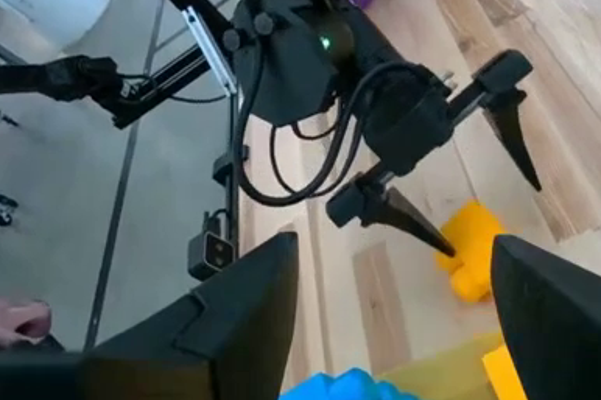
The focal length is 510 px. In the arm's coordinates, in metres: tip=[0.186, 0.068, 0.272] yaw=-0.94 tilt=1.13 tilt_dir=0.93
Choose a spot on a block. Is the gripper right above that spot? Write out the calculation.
Block: at (470, 229)
Spot straight below the gripper: below the picture
Gap right in the picture ≈ -0.060 m
Gap up in the picture ≈ 0.165 m
Picture right, in the arm's axes = (cos(yaw), sin(yaw)) = (cos(-0.94), sin(-0.94)) = (0.590, -0.808)
Picture up, in the arm's axes = (-sin(yaw), cos(yaw)) = (0.808, 0.590)
Move = gap right × picture right + gap up × picture up = -0.060 × (0.590, -0.808) + 0.165 × (0.808, 0.590) = (0.098, 0.146) m
Target = tip + move = (0.186, 0.068) + (0.098, 0.146) = (0.284, 0.214) m
Length of the move = √(0.098² + 0.146²) = 0.176 m
Lined up (within 0.02 m)? 0.176 ≥ 0.02, so no
